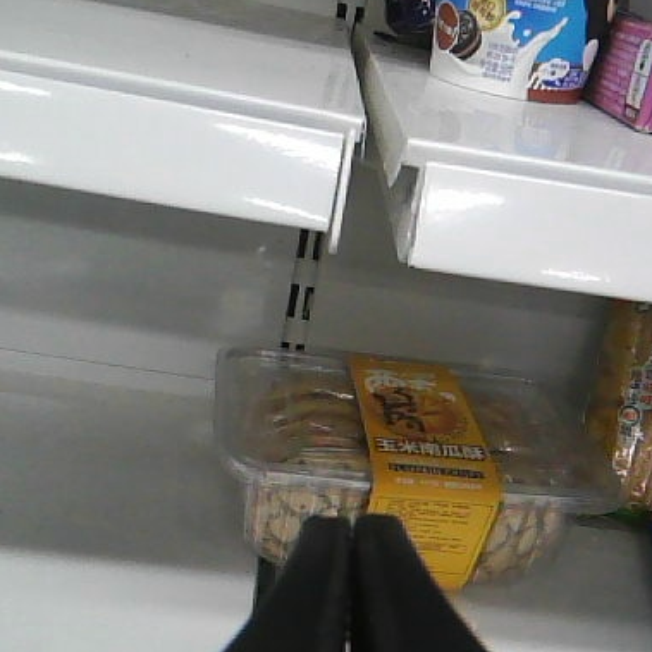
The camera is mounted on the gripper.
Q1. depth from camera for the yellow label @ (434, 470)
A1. About 46.9 centimetres.

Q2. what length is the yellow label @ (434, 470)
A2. 15.1 centimetres, roughly.

